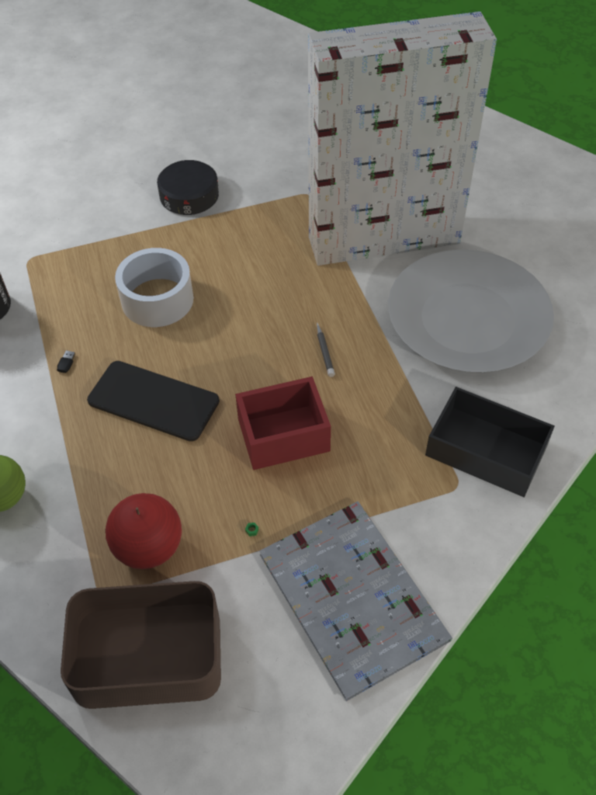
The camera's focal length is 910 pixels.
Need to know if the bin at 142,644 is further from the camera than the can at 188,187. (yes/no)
no

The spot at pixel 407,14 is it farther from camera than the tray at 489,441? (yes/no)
yes

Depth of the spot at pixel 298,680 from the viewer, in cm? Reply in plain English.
88.3 centimeters from the camera.

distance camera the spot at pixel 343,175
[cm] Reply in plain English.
Roughly 110.2 centimeters from the viewpoint.

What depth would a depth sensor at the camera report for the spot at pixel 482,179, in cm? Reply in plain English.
131.7 centimeters or so.

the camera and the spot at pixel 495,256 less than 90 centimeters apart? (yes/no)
no

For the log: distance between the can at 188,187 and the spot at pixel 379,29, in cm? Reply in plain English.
37.2 centimeters or so.

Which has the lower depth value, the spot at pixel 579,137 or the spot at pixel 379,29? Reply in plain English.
the spot at pixel 379,29

